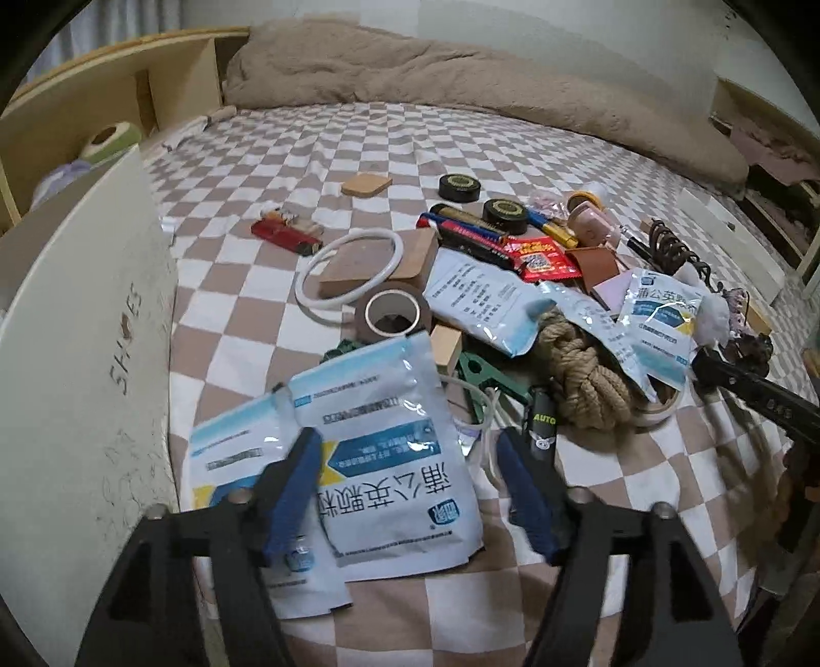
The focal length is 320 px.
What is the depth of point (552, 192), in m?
0.354
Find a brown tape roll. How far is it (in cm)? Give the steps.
Pixel: (394, 309)
Edge pixels: (354, 317), (426, 302)
Span in the image = sqrt((426 - 354)^2 + (317 - 302)^2) = 74 px
Actual span: about 4.1 cm
Depth = focal length * actual span / span in the image = 320 * 4.1 / 74 = 17.7 cm
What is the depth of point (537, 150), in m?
0.465
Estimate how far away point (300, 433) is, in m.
0.108
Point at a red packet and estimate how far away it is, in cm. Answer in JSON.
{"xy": [542, 258], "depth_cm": 24.9}
